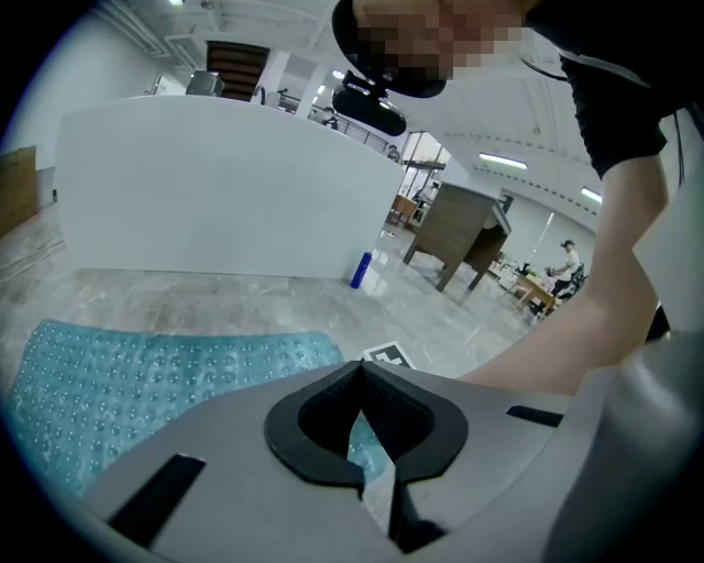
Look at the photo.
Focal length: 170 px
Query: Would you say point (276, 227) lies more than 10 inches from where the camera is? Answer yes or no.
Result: Yes
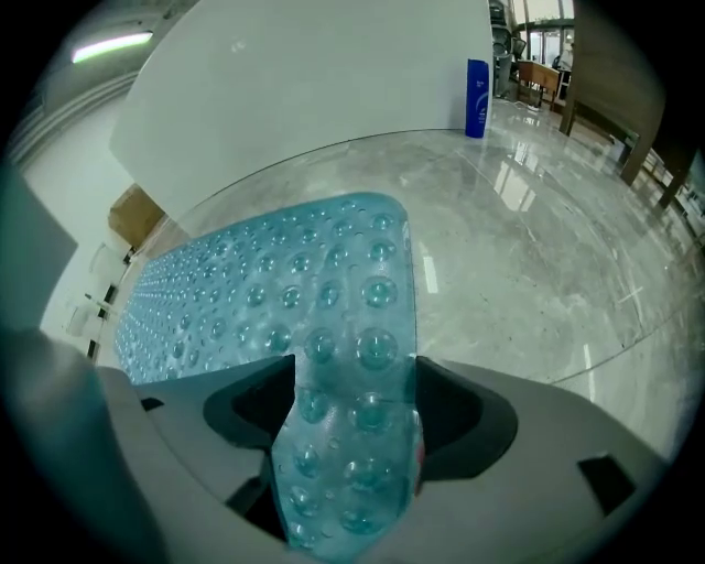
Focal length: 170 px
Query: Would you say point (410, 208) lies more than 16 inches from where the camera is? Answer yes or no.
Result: No
